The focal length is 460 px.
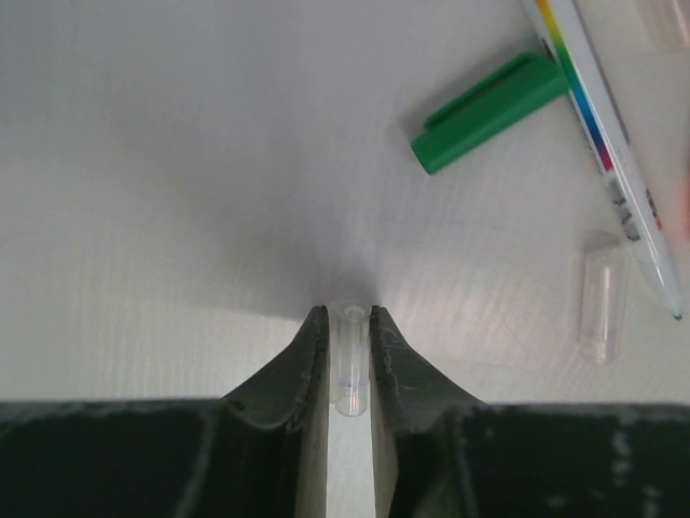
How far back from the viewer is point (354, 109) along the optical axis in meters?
0.124

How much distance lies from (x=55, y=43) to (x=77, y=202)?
0.132 feet

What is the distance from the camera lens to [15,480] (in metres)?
0.031

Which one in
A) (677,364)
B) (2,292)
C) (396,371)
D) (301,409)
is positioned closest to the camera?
(301,409)

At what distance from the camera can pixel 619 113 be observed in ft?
0.407

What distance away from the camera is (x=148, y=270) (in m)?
0.140

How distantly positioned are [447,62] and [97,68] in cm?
8.8

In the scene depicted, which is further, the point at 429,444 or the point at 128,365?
the point at 128,365

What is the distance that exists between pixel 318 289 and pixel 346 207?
0.094ft

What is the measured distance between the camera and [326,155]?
129mm

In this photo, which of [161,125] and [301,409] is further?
[161,125]

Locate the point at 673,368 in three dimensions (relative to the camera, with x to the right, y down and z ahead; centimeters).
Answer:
(12.8, 4.3, 17.5)

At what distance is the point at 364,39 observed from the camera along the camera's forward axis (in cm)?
11.7

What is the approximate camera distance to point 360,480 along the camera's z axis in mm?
189

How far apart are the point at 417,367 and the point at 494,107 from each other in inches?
2.79

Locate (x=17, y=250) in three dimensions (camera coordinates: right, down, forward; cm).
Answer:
(-9.4, -0.2, 13.4)

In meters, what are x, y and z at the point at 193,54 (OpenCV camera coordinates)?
(-0.037, -0.051, 0.116)

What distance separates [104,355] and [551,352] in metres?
0.155

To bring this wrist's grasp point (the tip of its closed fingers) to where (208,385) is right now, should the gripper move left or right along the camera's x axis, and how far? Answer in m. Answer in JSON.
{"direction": "left", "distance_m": 0.049}

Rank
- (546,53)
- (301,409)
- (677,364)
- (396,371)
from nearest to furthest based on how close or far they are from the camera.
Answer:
(301,409) < (396,371) < (546,53) < (677,364)

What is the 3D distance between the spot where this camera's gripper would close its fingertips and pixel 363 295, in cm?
0.8

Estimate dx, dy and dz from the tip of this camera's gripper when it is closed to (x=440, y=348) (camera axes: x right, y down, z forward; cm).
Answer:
(3.1, 1.3, 1.2)

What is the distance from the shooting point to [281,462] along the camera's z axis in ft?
0.163

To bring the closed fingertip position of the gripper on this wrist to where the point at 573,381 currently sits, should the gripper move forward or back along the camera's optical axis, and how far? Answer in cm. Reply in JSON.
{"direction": "forward", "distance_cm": 2.5}

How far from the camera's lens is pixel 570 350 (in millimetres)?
167

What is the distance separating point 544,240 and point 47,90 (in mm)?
146

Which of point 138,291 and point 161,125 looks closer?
point 161,125
